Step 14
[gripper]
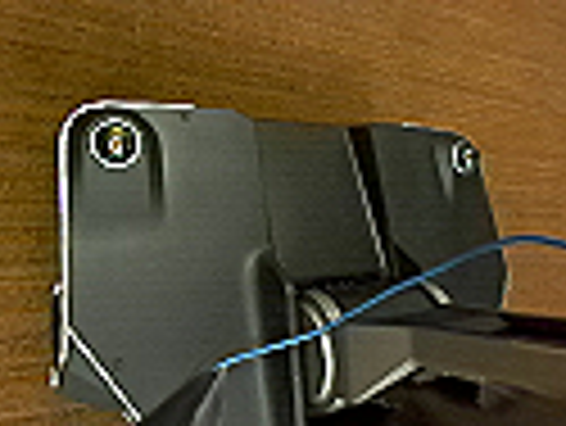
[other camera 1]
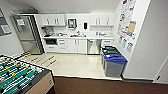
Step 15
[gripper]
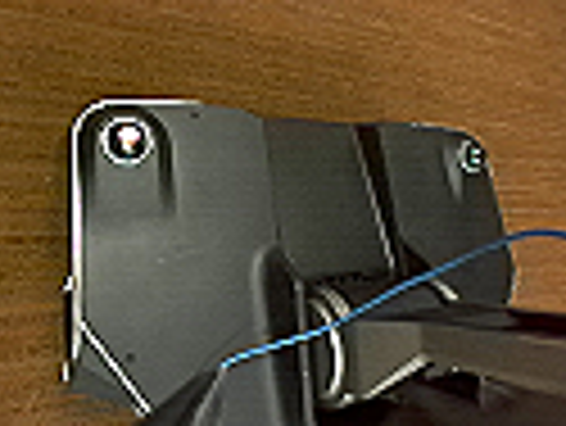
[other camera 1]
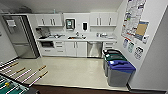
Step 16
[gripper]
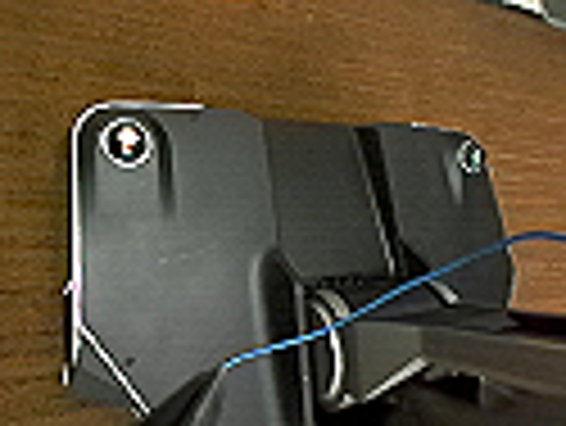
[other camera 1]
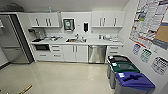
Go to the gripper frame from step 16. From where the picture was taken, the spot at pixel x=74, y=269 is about 41.3 centimeters away.
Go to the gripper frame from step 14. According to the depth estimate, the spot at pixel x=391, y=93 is 87.3 centimeters from the camera.
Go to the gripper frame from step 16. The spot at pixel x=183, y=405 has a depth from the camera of 10.2 centimeters.
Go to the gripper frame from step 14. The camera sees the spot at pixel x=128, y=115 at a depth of 46.7 centimeters.
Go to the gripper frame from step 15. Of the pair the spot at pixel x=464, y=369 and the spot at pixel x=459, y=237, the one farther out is the spot at pixel x=459, y=237.
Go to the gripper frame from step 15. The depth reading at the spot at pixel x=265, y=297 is 47.2 centimeters.
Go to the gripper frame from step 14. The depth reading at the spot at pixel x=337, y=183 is 62.2 centimeters.
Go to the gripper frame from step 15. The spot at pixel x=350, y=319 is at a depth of 39.7 centimeters.
